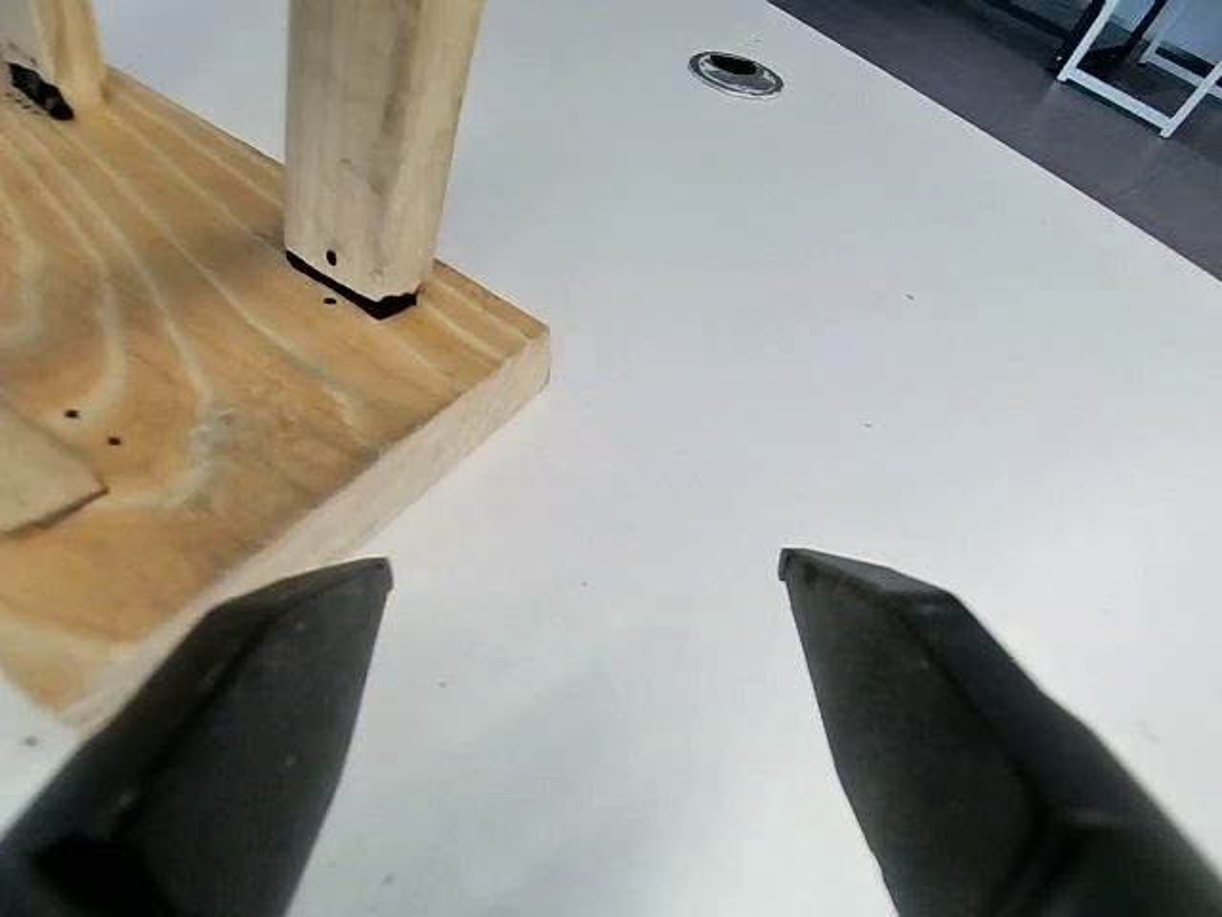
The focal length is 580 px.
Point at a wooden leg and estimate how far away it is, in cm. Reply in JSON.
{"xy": [379, 67], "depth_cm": 13.9}
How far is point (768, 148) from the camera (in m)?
0.314
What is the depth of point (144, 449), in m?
0.141
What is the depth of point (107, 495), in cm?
13.3
